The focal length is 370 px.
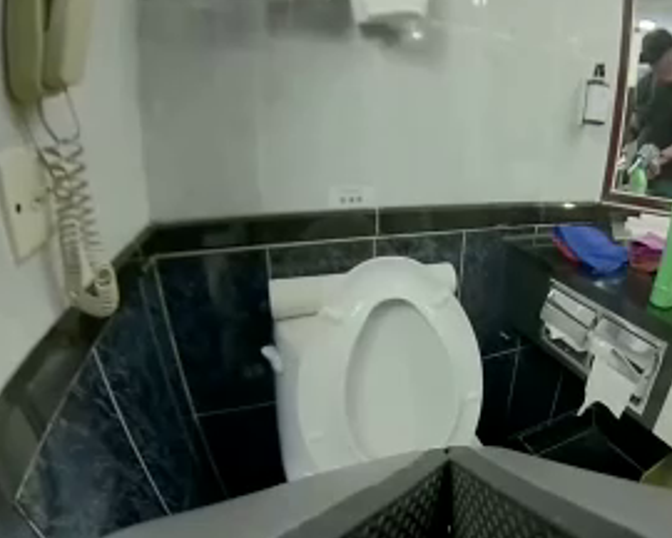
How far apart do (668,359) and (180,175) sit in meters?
0.95

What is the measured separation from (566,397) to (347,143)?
125.5cm

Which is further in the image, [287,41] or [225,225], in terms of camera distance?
[225,225]

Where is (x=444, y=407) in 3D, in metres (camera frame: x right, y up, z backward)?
(0.199, -0.270, -0.679)

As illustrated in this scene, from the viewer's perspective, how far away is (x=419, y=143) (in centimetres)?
78.7

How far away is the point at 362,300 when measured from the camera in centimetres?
63.3

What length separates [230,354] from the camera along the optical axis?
0.88 meters

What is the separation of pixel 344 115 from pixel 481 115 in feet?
1.06

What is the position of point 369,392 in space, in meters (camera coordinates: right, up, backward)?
(0.057, -0.232, -0.693)

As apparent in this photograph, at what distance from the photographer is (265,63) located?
2.229 feet

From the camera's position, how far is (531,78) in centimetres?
77.0

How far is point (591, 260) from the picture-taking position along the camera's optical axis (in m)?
0.67

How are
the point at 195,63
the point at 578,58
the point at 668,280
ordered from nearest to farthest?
the point at 668,280
the point at 195,63
the point at 578,58

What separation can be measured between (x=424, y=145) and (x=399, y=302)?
0.37 metres

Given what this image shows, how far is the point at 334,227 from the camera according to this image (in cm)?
81.9

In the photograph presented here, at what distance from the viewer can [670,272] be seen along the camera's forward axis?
0.47 metres

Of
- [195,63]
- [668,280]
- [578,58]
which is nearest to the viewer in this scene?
[668,280]

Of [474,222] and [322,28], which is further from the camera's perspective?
[474,222]

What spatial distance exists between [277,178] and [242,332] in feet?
1.15

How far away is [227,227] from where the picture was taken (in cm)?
77.8

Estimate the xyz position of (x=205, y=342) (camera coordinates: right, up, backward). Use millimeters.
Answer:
(-297, -163, -863)

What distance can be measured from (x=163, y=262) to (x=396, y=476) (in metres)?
0.78

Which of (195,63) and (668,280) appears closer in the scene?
(668,280)
